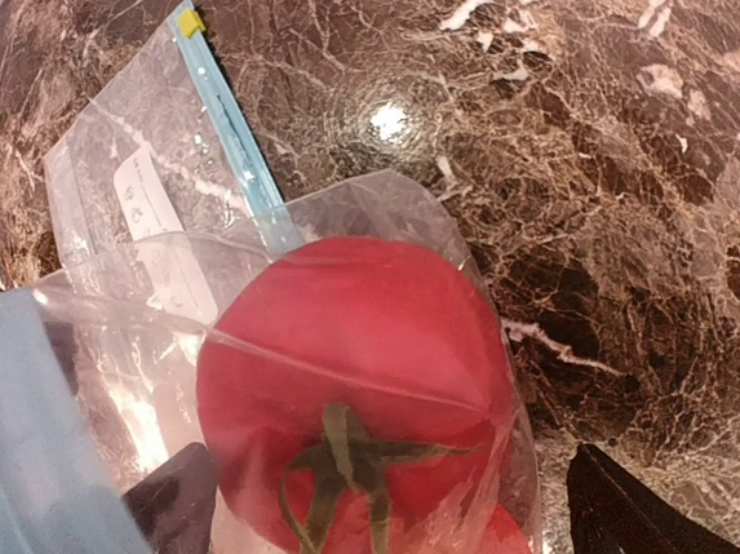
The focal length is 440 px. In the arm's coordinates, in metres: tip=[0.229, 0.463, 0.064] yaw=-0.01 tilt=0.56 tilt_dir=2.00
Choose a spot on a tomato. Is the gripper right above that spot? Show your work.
Tomato: at (370, 326)
Going straight down, the gripper lands at: (431, 413)
Gap right in the picture: about -0.002 m
Gap up in the picture: about 0.036 m
Picture right, in the arm's axes = (cos(yaw), sin(yaw)) = (cos(-0.01), sin(-0.01)) = (1.000, -0.010)
Picture up, in the arm's axes = (-sin(yaw), cos(yaw)) = (0.010, 1.000)
Move = gap right * picture right + gap up * picture up = -0.002 * (1.000, -0.010) + 0.036 * (0.010, 1.000) = (-0.002, 0.036) m
Goal = tip + move = (0.229, 0.463) + (-0.002, 0.036) = (0.227, 0.499) m
Distance to move = sqrt((-0.002)^2 + 0.036^2) = 0.036 m
Lined up (within 0.02 m)? 0.036 >= 0.02, so no
